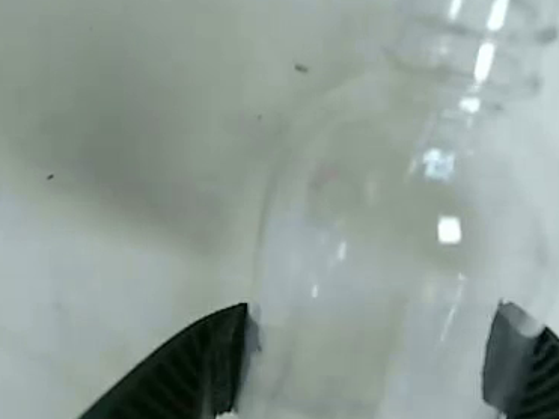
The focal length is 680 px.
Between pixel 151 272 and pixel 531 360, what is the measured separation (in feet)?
0.256

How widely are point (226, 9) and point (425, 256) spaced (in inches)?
2.16

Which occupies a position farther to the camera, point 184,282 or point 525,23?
point 184,282

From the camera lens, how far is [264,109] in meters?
0.122

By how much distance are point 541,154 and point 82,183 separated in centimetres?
8.7

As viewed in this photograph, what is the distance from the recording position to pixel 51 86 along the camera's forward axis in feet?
0.426

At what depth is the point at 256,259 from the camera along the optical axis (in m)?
0.135

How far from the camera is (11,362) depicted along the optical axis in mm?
165

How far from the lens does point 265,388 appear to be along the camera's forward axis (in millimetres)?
141

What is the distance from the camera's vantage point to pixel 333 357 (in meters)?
0.134

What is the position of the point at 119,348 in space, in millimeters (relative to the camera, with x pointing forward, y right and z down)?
(156, -36, 32)

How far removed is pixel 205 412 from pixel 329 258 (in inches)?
1.45

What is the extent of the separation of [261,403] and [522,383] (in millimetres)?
57

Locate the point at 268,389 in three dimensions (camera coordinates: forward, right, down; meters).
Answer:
(0.141, -0.002, 0.038)

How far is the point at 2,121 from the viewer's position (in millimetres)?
136

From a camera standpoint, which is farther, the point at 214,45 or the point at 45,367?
the point at 45,367

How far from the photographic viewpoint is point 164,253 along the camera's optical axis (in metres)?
0.142

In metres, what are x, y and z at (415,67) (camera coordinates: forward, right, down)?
(0.112, 0.022, -0.023)

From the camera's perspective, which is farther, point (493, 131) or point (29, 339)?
point (29, 339)

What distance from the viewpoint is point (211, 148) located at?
0.421 ft

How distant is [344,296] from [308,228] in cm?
1.5
